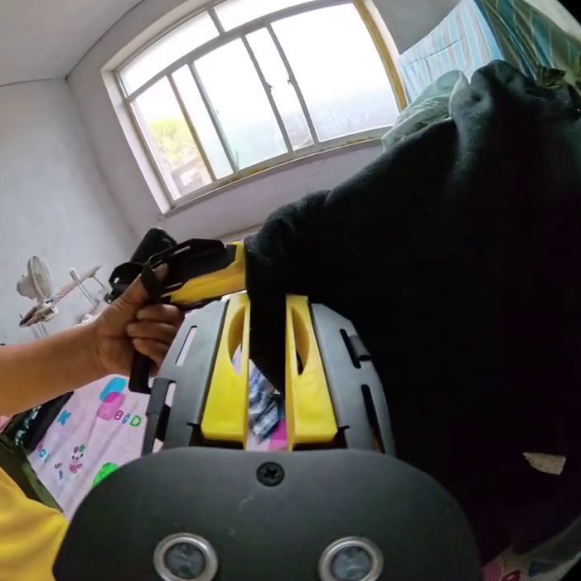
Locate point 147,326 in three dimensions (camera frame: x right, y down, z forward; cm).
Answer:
(-11.6, 3.0, 16.6)

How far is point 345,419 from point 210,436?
40 millimetres

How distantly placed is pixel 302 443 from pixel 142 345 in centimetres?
16.4

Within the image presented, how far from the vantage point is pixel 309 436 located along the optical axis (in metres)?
0.059

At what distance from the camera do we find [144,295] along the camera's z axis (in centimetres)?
16.6

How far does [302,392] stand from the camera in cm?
7.1

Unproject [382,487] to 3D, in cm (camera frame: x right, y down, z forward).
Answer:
(2.3, 4.5, 4.1)

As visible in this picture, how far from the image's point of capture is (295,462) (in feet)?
0.151

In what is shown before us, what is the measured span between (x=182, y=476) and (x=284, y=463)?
24 mm

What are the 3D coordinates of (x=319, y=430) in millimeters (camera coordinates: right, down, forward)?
(9, 41, 61)

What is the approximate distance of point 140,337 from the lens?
0.165 m

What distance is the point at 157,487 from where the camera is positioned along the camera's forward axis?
3.5 cm

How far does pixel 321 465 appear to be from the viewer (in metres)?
0.046

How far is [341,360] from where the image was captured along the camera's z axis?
82 millimetres

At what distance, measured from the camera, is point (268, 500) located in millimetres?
38
